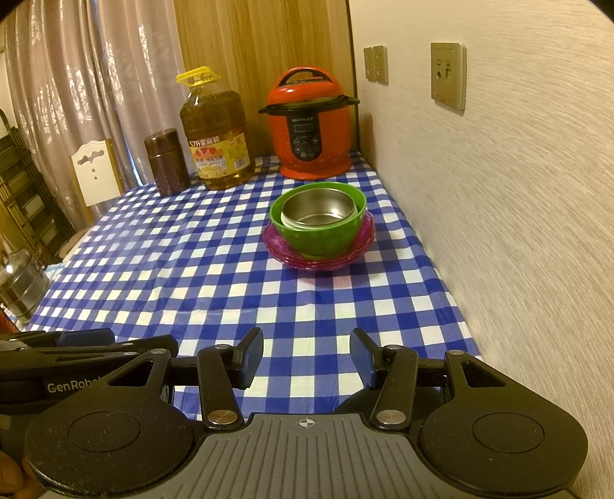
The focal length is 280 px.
For this image, is the camera closer to the spot at <294, 213> or not, when compared with the green bowl? Answer yes or no.
Answer:
no
The spot at <403, 324> vs the spot at <115, 73>, which is nearer the lens?
Answer:
It looks like the spot at <403, 324> is nearer.
What's the distance from my viewpoint to the steel bowl in metres?
Answer:
About 0.488 meters.
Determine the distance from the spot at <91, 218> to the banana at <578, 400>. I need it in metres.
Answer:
I don't see any banana in this image.
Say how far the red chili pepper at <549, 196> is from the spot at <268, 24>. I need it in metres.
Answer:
I don't see the red chili pepper anywhere in the frame.
